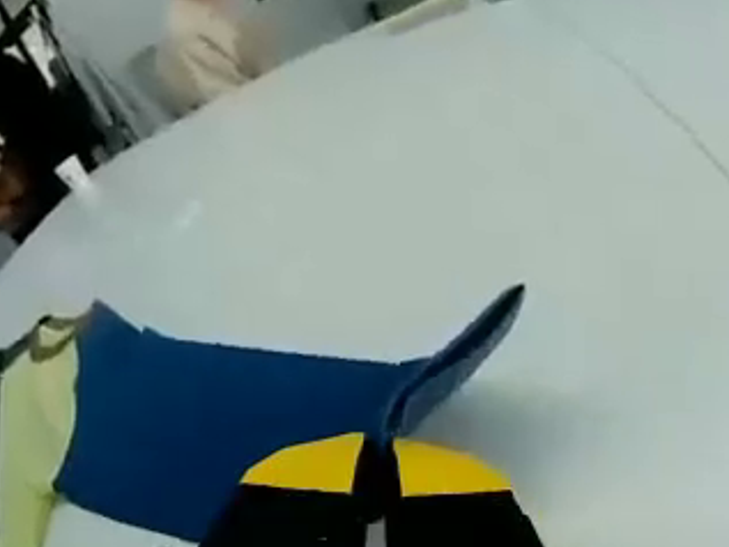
Question: How far does the camera sit from point (288, 417)? Measure in feet.
Answer: 0.8 ft.

Question: closer to camera: point (40, 433) or point (313, 5)?
Answer: Point (40, 433).

Question: Pick the nearer of point (251, 3) and point (37, 290).
Answer: Point (37, 290).

Question: Tell me how far into the scene point (336, 33) sits, measured from the camera. Measure in feet.
Answer: 8.2 ft.

Question: how far apart point (336, 33) and point (37, 290)
Measure in feet.
Answer: 7.7 ft.

Question: How far from the camera would you say point (139, 3) is? Measure in feet.
Answer: 7.4 ft.

Question: Can you measure point (288, 417) to point (251, 3)? Measure in feet.
Answer: 8.9 ft.

